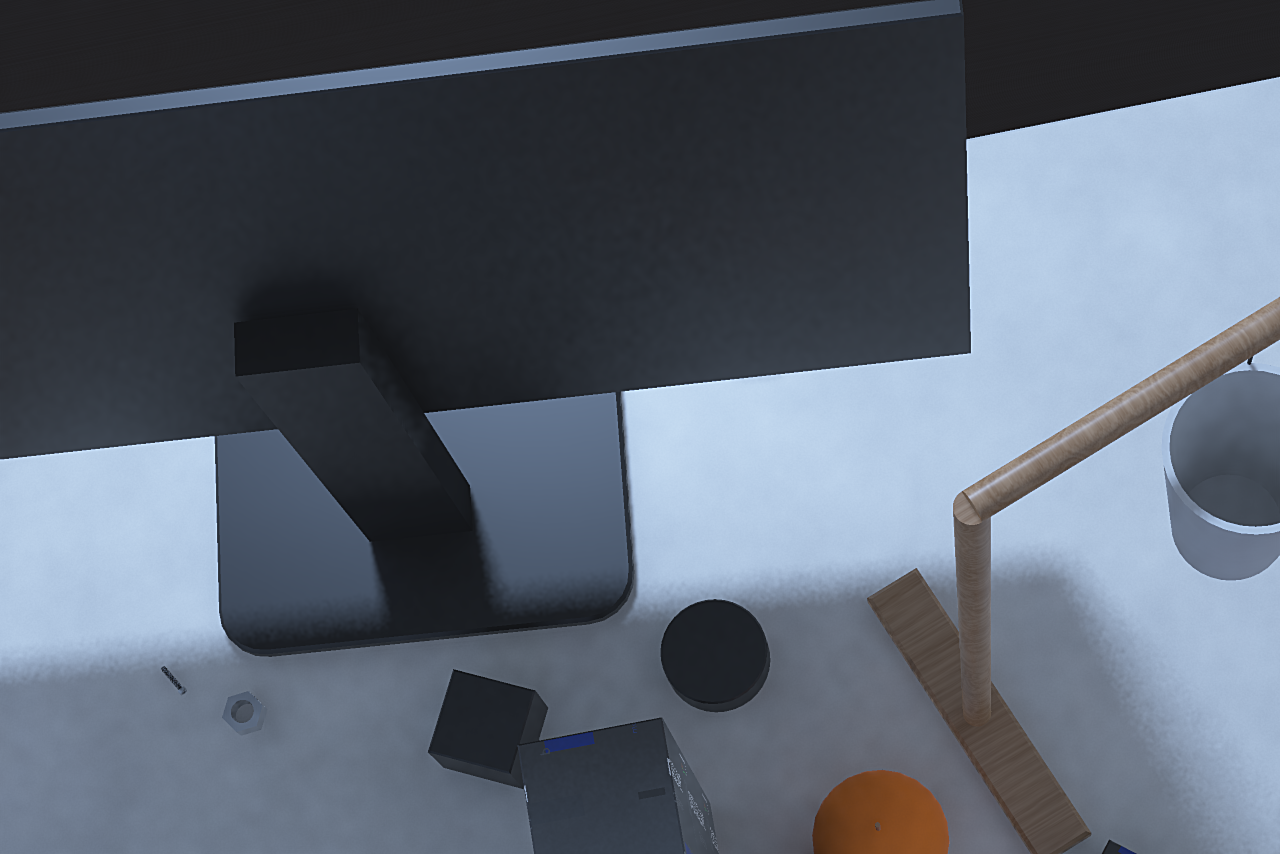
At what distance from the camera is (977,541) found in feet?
3.40

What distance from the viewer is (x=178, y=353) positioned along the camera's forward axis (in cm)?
122.5

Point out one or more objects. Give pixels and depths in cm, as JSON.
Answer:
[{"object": "monitor", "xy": [472, 293], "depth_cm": 118.2}, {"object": "cup", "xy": [1226, 473], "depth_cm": 115.2}]

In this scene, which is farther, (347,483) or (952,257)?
(347,483)

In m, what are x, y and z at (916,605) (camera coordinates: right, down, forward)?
(0.140, 0.091, 1.389)

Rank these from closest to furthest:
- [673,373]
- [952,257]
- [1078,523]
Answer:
[952,257] → [673,373] → [1078,523]

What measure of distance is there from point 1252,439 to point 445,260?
1.118 feet

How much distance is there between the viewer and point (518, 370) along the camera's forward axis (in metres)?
1.28

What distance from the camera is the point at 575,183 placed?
107.7 centimetres

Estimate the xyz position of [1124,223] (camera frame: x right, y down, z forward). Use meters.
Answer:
(0.257, -0.108, 1.450)

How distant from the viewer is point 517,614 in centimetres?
141.5

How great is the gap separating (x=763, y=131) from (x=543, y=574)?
432 millimetres

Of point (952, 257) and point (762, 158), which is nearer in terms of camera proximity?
point (762, 158)

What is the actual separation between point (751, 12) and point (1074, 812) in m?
0.65

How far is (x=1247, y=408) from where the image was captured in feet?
3.57

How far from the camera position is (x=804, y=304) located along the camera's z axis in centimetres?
122.4

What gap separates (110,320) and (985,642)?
406 mm

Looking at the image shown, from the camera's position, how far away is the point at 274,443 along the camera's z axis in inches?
57.50
